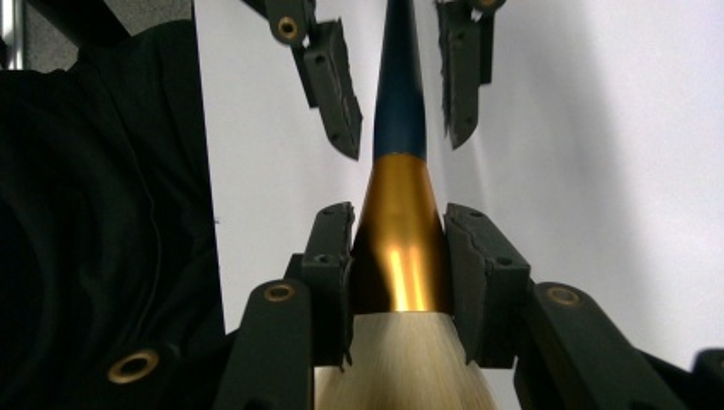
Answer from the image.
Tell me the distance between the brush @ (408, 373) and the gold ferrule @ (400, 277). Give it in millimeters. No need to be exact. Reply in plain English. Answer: Roughly 19 mm.
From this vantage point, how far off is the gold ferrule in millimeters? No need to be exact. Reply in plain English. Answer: I'd estimate 78 mm.
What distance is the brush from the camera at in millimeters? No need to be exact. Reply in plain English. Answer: Close to 66 mm.
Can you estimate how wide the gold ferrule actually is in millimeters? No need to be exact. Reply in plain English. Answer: The gold ferrule: about 20 mm.
